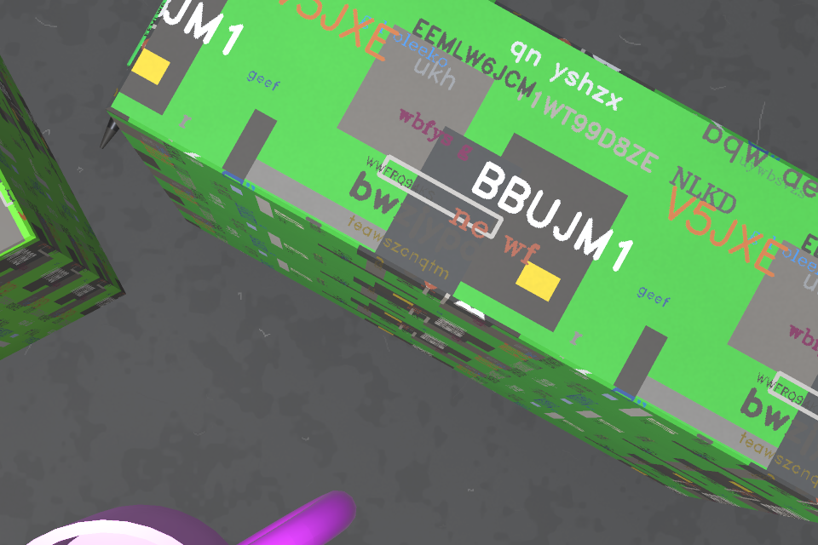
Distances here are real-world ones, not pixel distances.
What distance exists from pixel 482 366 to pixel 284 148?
0.16 meters

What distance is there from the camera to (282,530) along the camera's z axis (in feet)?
1.85

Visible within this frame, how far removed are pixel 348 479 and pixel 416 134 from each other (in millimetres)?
245

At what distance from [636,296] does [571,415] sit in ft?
0.48

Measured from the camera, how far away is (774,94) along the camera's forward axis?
0.66 meters

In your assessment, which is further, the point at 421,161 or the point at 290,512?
the point at 290,512

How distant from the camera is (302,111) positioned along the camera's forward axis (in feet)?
1.39

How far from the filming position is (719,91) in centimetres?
66.3

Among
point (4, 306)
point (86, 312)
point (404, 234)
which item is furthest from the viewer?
point (86, 312)

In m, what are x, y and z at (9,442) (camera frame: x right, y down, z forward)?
(-0.113, 0.048, 0.650)

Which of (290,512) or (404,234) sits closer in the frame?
(404,234)

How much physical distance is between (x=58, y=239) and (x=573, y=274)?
13.9cm

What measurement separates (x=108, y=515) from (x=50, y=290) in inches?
2.41

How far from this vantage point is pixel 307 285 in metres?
0.64

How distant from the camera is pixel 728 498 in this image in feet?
1.80

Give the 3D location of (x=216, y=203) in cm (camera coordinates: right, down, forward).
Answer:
(-4.3, -1.5, 51.4)

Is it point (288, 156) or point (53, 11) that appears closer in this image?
point (288, 156)

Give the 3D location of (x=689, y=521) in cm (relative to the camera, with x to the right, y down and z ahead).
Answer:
(8.0, 7.1, 65.5)

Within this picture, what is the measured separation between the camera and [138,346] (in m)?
0.65

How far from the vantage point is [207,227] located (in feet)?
2.07

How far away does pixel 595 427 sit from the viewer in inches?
22.05

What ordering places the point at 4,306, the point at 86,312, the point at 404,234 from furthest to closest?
the point at 86,312 → the point at 4,306 → the point at 404,234
